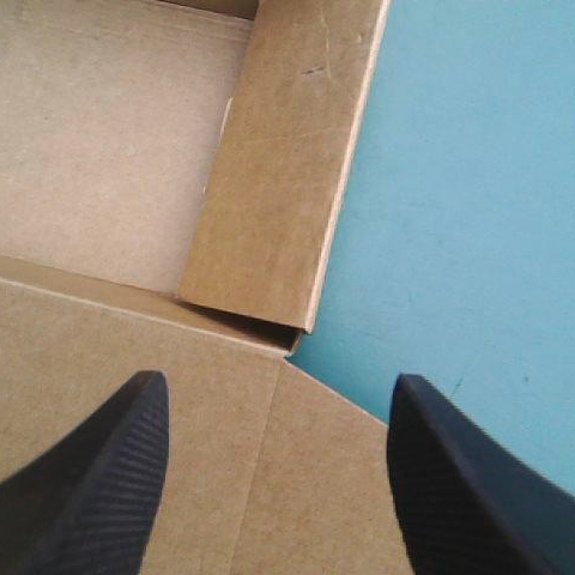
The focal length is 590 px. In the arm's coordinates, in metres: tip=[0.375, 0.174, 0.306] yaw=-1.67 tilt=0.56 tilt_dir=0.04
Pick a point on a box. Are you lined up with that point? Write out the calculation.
Box: at (120, 170)
Spot straight below the gripper: (297, 395)
Gap right in the image ≈ -0.108 m
Gap up in the image ≈ 0.122 m
Image right, in the arm's axes = (cos(yaw), sin(yaw)) = (cos(-1.67), sin(-1.67)) = (-0.099, -0.995)
Image up, in the arm's axes = (-sin(yaw), cos(yaw)) = (0.995, -0.099)
Move = gap right × image right + gap up × image up = -0.108 × (-0.099, -0.995) + 0.122 × (0.995, -0.099) = (0.132, 0.095) m
Target = tip + move = (0.375, 0.174) + (0.132, 0.095) = (0.507, 0.269) m
Length of the move = √(0.132² + 0.095²) = 0.163 m
Lined up (within 0.02 m)? 0.163 ≥ 0.02, so no
